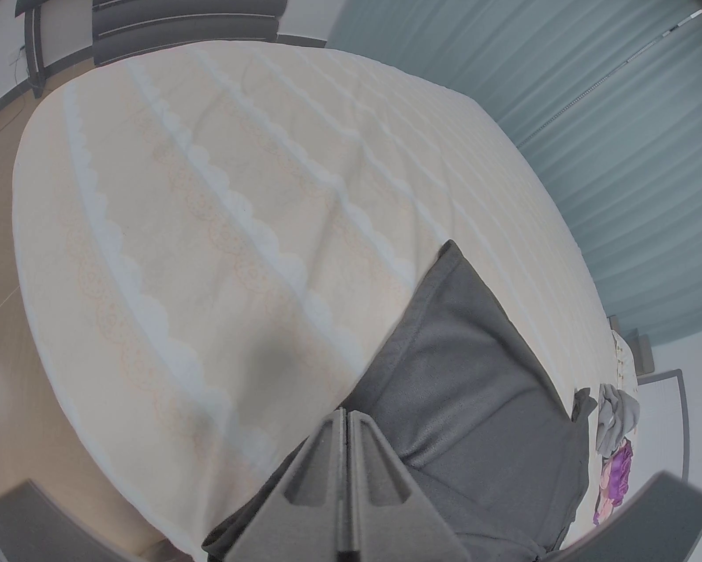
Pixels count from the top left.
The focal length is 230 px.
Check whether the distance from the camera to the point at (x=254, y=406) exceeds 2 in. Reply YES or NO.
YES
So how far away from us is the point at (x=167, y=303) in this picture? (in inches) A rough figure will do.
Around 4 in
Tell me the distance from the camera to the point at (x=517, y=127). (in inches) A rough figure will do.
Around 39 in
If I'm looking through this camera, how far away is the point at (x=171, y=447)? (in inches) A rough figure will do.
Around 3 in
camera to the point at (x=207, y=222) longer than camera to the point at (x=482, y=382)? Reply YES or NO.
NO
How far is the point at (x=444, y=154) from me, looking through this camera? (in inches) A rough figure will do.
Around 13 in
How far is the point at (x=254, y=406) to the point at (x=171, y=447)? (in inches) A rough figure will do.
Around 2 in
